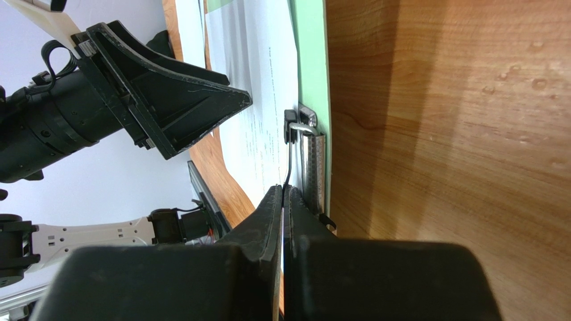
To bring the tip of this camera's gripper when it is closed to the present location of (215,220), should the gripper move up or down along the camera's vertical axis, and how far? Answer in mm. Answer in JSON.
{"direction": "down", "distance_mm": 110}

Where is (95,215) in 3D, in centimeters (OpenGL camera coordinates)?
(-54.7, -16.4, -83.6)

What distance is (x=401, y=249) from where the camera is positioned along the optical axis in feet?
0.110

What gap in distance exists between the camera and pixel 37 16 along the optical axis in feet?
0.589

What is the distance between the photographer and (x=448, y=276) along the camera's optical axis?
3.1 cm

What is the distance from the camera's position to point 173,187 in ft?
3.011

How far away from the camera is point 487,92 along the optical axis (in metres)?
0.087

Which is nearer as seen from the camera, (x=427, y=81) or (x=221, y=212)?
(x=427, y=81)

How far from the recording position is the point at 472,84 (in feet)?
0.296

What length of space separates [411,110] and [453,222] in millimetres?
46

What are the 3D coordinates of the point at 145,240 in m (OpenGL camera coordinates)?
(-0.270, -0.160, -0.564)

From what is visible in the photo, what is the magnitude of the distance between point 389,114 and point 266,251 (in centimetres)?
8.6

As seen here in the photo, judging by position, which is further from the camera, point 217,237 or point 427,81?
point 217,237

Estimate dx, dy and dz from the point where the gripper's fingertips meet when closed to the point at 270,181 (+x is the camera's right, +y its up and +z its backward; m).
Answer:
(-0.009, -0.002, -0.108)

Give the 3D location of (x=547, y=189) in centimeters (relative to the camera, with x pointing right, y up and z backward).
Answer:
(7.3, -0.8, -7.8)

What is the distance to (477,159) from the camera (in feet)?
0.308

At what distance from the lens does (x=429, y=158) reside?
11.1cm

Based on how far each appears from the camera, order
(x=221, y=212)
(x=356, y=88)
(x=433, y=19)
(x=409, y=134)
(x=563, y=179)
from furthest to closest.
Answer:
(x=221, y=212), (x=356, y=88), (x=409, y=134), (x=433, y=19), (x=563, y=179)

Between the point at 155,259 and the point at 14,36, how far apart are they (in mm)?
900

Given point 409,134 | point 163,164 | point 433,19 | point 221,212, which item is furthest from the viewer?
point 163,164

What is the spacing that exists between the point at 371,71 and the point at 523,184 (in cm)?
7.2

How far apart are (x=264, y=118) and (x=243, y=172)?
0.124 metres

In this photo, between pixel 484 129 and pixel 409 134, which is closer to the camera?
pixel 484 129

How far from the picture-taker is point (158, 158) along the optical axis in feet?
2.849

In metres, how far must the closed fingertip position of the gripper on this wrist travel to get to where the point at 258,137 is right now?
0.123

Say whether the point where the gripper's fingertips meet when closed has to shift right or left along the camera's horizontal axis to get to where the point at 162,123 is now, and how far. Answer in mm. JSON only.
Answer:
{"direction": "left", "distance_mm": 90}

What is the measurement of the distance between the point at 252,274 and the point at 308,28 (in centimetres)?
10.3
